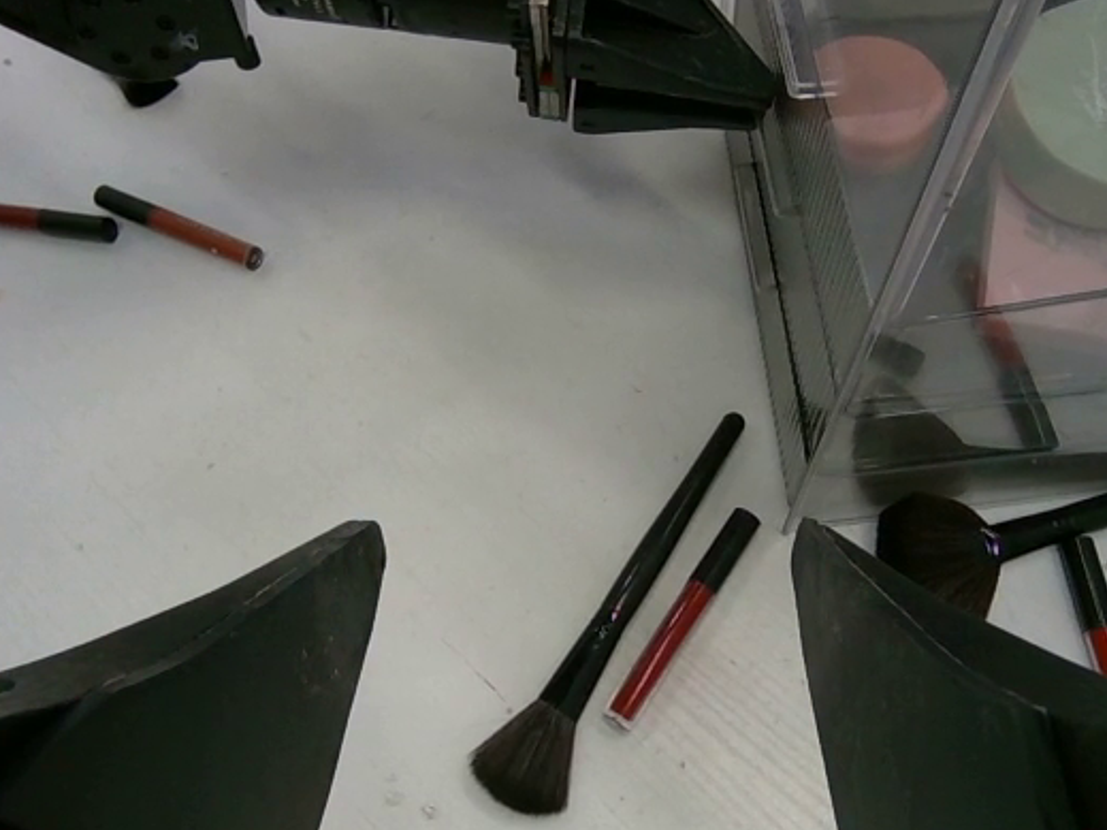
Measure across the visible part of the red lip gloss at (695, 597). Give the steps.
Actual size ~ 10.3 cm
Endpoints: (616, 721), (749, 513)
Size in the image = sqrt((749 - 616)**2 + (721 - 513)**2) = 247 px
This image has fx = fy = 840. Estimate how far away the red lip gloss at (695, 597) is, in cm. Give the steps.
Distance = focal length * actual size / size in the image = 840 * 10.3 / 247 = 35.0 cm
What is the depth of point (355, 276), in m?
0.434
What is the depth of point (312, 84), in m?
0.495
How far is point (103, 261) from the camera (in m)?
0.446
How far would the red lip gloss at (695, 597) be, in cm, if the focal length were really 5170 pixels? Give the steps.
Distance = focal length * actual size / size in the image = 5170 * 10.3 / 247 = 215.6 cm
